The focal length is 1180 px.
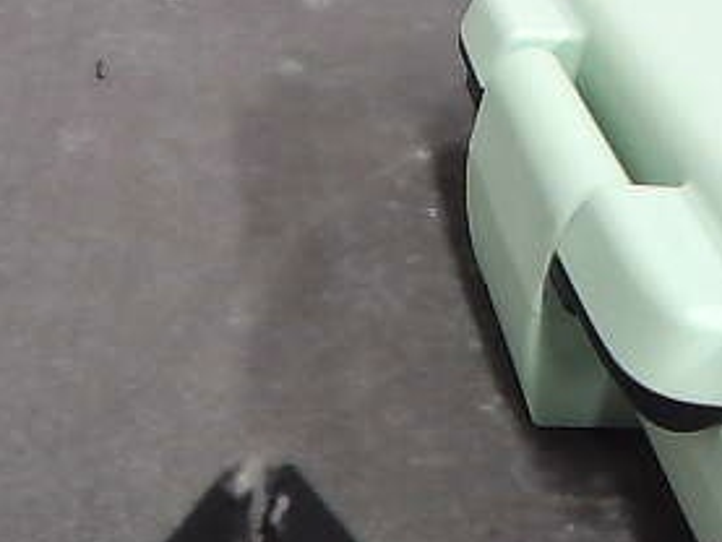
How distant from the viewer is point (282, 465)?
28.4cm

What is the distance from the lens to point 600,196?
0.261 meters

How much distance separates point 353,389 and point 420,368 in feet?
0.071

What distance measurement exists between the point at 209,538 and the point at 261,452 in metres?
0.192

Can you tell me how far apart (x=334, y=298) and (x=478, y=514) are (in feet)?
0.281

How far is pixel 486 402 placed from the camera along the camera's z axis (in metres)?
0.318

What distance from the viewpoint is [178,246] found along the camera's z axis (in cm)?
35.7

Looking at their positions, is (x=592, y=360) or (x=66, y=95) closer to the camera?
(x=592, y=360)

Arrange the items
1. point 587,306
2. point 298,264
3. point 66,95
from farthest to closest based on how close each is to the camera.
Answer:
point 66,95 > point 298,264 > point 587,306

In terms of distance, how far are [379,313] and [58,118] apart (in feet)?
0.482

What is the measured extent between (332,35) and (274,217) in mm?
147

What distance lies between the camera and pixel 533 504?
11.44 inches

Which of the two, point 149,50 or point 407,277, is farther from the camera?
point 149,50

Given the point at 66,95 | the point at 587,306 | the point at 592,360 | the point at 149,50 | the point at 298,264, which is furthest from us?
the point at 149,50

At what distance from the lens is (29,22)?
47.2cm

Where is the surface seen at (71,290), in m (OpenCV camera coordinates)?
(-0.082, 0.006, 0.332)

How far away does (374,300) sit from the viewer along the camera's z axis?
34.8 cm

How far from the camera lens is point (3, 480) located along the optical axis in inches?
10.70

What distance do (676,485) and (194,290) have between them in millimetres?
145

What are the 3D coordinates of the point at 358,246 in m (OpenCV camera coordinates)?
(-0.001, -0.008, 0.370)

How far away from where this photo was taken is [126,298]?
1.091ft

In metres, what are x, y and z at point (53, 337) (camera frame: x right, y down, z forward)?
(-0.083, 0.018, 0.315)

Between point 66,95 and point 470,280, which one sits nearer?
point 470,280
